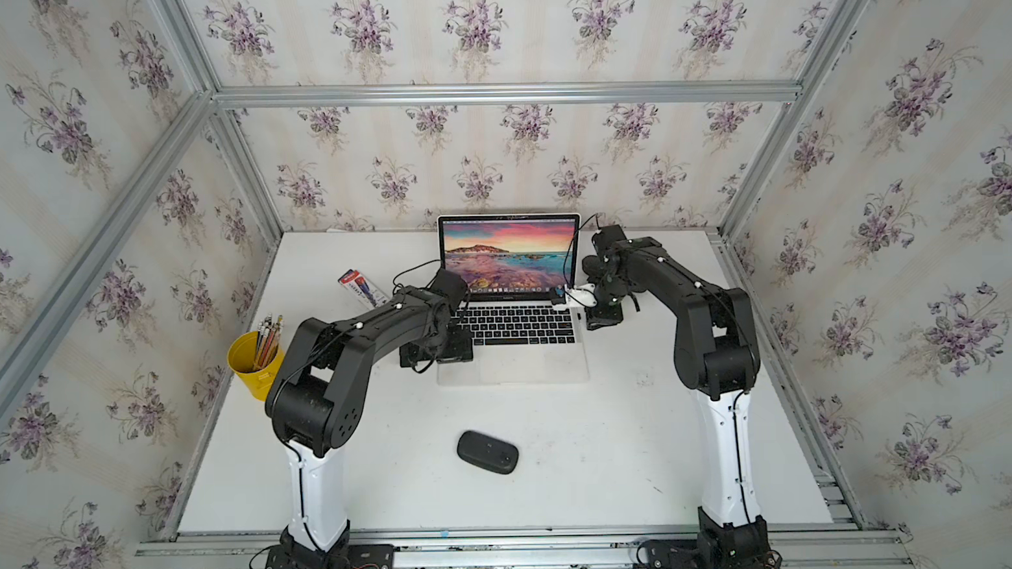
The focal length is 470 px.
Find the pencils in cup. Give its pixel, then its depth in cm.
(268, 337), 84.0 cm
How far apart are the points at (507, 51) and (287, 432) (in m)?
0.780
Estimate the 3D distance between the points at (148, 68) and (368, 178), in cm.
46.8
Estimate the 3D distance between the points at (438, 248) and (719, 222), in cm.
77.3
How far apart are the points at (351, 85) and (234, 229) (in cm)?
42.9
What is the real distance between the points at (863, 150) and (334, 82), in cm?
102.2
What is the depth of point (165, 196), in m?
0.856
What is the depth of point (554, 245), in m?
1.004
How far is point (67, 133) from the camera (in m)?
0.657
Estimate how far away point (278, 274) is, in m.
1.145
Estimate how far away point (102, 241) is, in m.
0.673
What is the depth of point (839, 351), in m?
0.925
